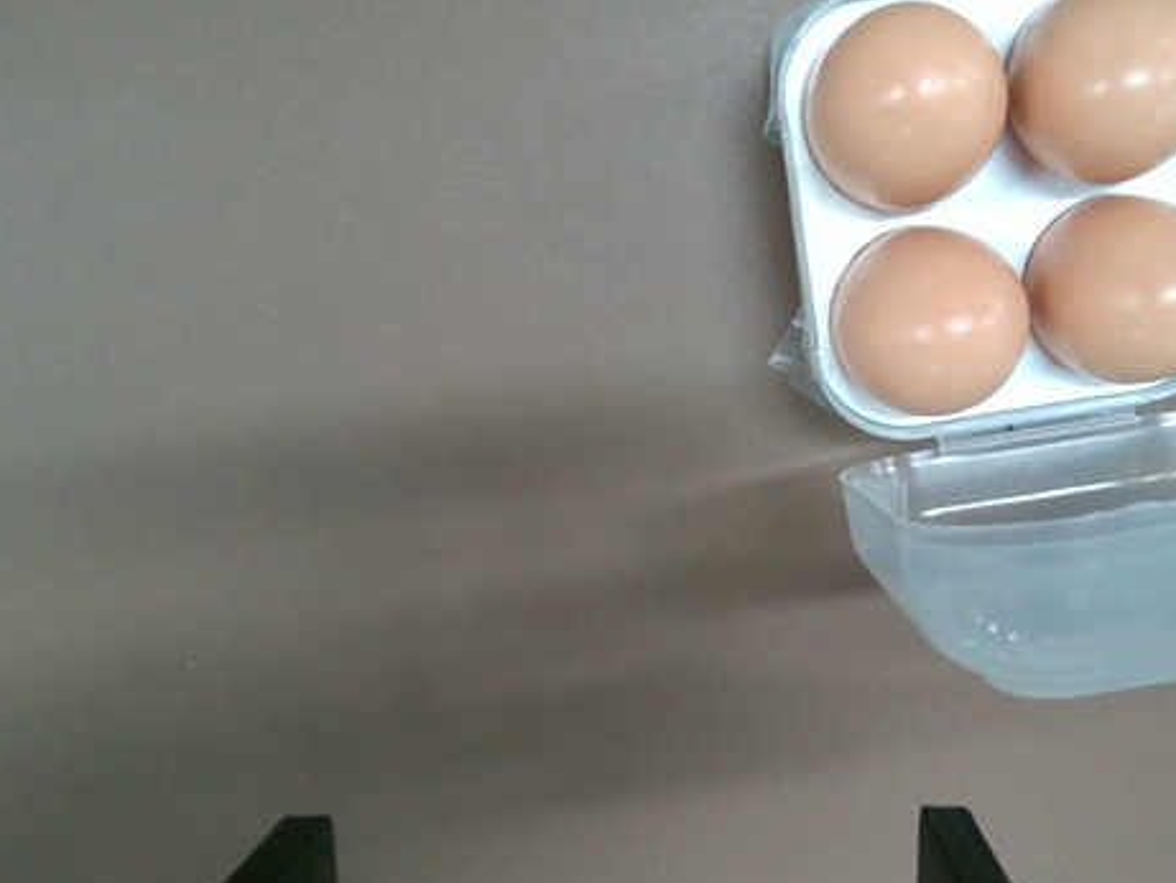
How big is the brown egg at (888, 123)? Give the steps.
True span ≈ 4.1 cm
Opposite edges: (831, 181), (979, 33)
Apparent span = √((979 − 831)² + (181 − 33)²) = 209 px
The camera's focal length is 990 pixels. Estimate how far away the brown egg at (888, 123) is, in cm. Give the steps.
Depth = focal length × true span / apparent span = 990 × 4.1 / 209 = 19.4 cm
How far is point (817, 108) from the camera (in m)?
0.21
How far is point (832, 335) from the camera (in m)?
0.23
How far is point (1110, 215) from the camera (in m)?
0.21
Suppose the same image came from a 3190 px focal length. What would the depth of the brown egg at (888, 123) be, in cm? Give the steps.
Depth = focal length × true span / apparent span = 3190 × 4.1 / 209 = 62.6 cm
